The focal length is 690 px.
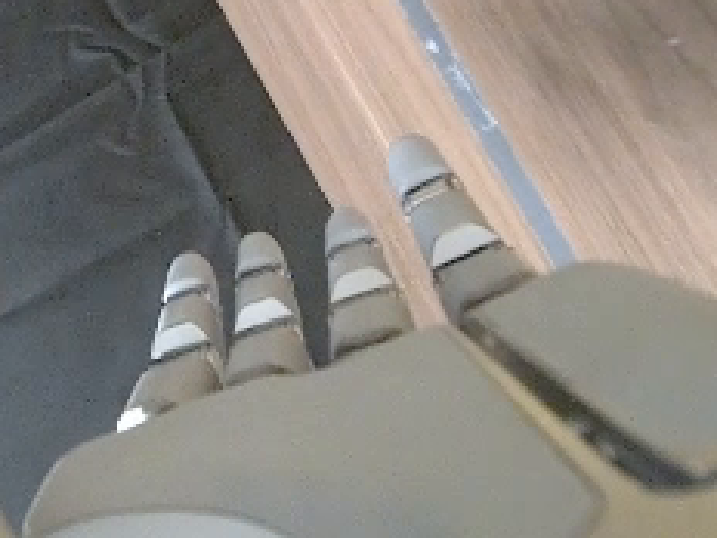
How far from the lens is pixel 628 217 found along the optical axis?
0.236 metres

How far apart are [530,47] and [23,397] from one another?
1.299 ft

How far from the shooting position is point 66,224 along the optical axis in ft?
1.548

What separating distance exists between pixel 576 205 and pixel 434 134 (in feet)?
0.257

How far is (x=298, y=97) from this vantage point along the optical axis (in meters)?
0.457

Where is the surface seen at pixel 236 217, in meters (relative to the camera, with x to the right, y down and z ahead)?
(-0.090, -0.034, 0.501)

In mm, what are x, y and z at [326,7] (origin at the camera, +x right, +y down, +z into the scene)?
(-17, -118, 340)

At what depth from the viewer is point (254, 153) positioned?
508 millimetres

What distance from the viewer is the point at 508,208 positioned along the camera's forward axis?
295mm

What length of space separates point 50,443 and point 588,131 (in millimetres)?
395

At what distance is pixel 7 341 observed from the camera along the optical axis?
0.457 metres

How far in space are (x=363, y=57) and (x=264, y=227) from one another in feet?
0.638

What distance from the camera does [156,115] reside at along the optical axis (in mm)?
492

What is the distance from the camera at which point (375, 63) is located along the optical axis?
0.327 metres

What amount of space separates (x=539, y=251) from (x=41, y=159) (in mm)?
353

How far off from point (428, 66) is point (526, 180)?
5.6cm

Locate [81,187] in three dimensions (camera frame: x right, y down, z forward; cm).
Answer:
(-20.3, -5.5, 47.6)

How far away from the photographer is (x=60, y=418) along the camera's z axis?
463 millimetres
